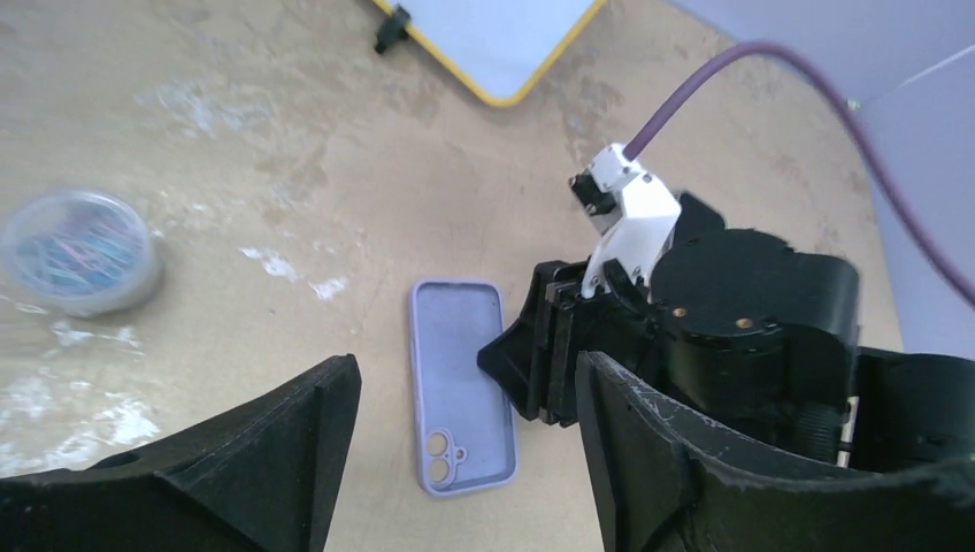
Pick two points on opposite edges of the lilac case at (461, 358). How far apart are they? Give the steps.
True size ≈ 15.5 cm
Edge pixels: (457, 281), (469, 491)
Size in pixels = √((469 − 457)² + (491 − 281)²) = 210 px
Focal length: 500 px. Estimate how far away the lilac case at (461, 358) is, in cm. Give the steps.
Distance = focal length × true size / size in pixels = 500 × 15.5 / 210 = 36.9 cm
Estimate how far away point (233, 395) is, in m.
0.300
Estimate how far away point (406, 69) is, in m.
0.417
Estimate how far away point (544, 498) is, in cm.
37.8
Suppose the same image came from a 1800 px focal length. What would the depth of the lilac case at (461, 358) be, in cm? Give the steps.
Distance = focal length × true size / size in pixels = 1800 × 15.5 / 210 = 132.9 cm
